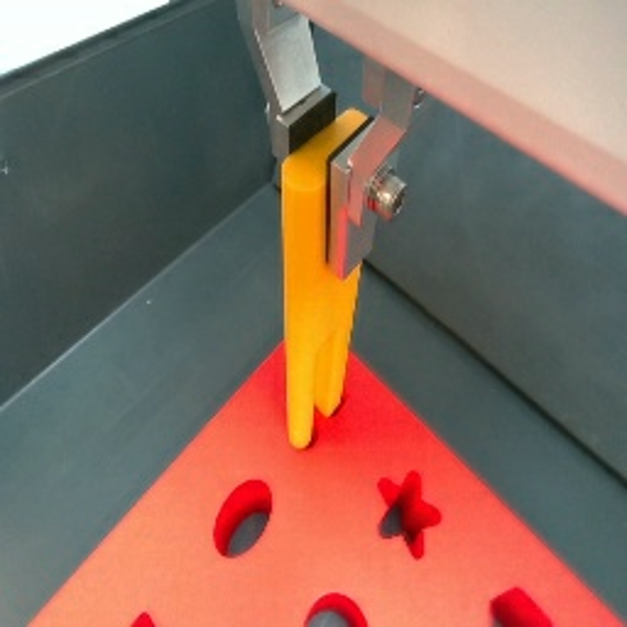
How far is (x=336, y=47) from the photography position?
14.50 inches

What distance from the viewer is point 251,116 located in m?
0.387

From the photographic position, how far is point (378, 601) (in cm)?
20.0

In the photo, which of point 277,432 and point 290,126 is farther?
point 277,432

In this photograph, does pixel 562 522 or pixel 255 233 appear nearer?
pixel 562 522

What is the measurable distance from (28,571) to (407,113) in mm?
300

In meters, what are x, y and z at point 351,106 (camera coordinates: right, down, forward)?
(0.043, -0.150, 0.368)

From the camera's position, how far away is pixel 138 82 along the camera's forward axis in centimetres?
29.8

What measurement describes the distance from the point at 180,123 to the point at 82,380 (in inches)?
7.21

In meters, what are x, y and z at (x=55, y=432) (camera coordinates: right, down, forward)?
(-0.191, 0.068, 0.288)

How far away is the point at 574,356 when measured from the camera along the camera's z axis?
29.2 cm

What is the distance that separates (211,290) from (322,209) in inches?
9.68

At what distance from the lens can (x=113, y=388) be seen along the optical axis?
1.008 feet

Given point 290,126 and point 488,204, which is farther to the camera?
point 488,204

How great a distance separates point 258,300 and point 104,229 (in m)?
0.137

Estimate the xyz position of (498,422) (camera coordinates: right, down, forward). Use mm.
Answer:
(155, 66, 306)

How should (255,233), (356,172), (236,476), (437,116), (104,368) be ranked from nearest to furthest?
(356,172), (236,476), (104,368), (437,116), (255,233)

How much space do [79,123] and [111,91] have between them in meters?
0.030

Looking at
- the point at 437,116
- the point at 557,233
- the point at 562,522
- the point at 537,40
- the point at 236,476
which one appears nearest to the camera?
the point at 537,40

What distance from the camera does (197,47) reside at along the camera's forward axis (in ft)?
1.060

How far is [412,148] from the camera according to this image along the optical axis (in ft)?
1.145

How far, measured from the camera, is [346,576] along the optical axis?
205mm

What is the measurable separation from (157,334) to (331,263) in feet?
0.770
